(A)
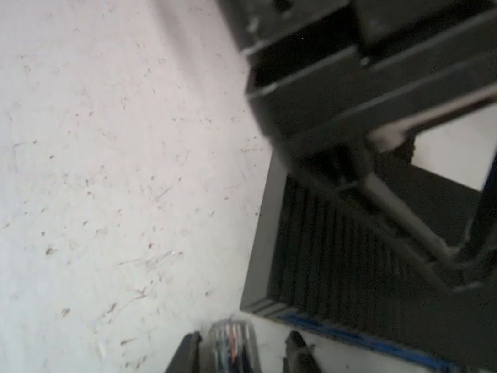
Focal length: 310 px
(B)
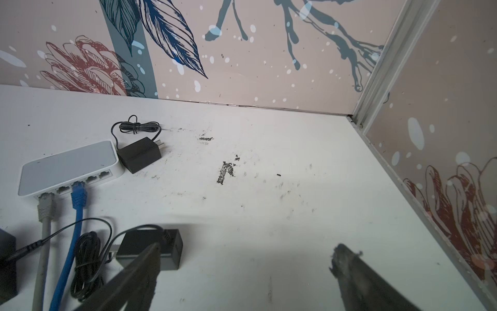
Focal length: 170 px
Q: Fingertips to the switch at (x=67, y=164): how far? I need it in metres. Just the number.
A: 0.288
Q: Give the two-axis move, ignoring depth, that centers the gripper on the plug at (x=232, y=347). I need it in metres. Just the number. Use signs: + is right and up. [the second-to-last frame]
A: -0.003, -0.007
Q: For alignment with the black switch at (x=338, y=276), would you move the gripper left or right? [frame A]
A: right
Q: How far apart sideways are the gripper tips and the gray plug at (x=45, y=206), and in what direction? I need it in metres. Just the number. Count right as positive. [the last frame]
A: -0.232
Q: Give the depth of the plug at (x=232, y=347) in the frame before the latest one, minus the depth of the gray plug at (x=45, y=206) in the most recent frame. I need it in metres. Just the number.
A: -0.100
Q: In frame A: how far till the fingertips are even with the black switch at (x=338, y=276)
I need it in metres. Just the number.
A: 0.012
